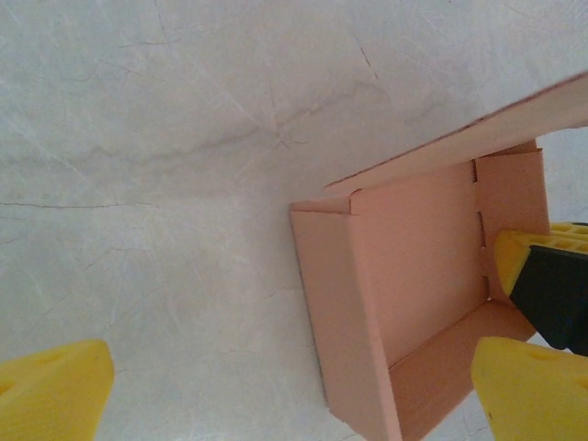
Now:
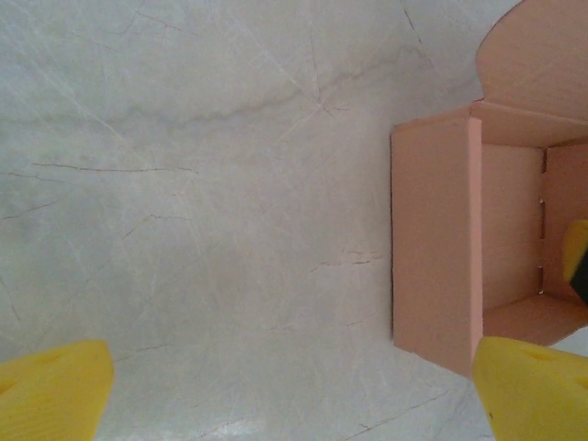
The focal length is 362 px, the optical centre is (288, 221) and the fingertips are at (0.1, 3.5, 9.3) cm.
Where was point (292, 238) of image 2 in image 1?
[251, 265]
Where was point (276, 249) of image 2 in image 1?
[235, 276]
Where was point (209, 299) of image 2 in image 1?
[168, 325]
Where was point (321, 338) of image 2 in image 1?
[280, 359]
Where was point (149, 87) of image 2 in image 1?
[111, 129]
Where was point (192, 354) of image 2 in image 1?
[152, 378]
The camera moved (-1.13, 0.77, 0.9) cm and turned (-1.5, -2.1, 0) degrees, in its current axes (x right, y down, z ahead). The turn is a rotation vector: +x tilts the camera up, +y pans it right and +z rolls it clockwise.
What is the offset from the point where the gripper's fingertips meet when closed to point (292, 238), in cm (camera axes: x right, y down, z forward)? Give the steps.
In image 1: (251, 265)
Lens distortion: small
With the camera's turn undone = (251, 265) rotated by (1.5, 2.1, 0) degrees = (264, 255)
Parallax in x = 264 − 292 = -28 px
Pixels from centre = 264 − 288 = -24 px
Depth = (focal length × move right − pixels from centre × move ahead) / parallax = (362 × (-1.13) − (-24) × 0.9) / (-28) = (-409.06 − (-21.6)) / (-28) = -387.46 / (-28) = 13.8 cm
Right of the camera = (x − centre x) × depth / focal length = (292 − 288) × 13.8 / 362 = 0.2 cm
Down from the camera = (y − centre y) × depth / focal length = (238 − 221) × 13.8 / 362 = 0.6 cm
Offset = (right, down, depth) − fingertips = (0.2, 0.6, 13.8) − (0.1, 3.5, 9.3) = (0.1, -2.9, 4.5) cm
Between the fingers? no
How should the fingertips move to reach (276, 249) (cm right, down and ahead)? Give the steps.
In image 1: (235, 276)
Lens distortion: small
With the camera's turn undone = (235, 276) rotated by (1.5, 2.1, 0) degrees = (249, 266)
Parallax in x = 249 − 276 = -27 px
Pixels from centre = 249 − 288 = -39 px
Depth = (focal length × move right − pixels from centre × move ahead) / parallax = (362 × (-1.13) − (-39) × 0.9) / (-27) = (-409.06 − (-35.1)) / (-27) = -373.96 / (-27) = 13.9 cm
Right of the camera = (x − centre x) × depth / focal length = (276 − 288) × 13.9 / 362 = -0.5 cm
Down from the camera = (y − centre y) × depth / focal length = (249 − 221) × 13.9 / 362 = 1.1 cm
Offset = (right, down, depth) − fingertips = (-0.5, 1.1, 13.9) − (0.1, 3.5, 9.3) = (-0.6, -2.4, 4.6) cm
Between the fingers? no
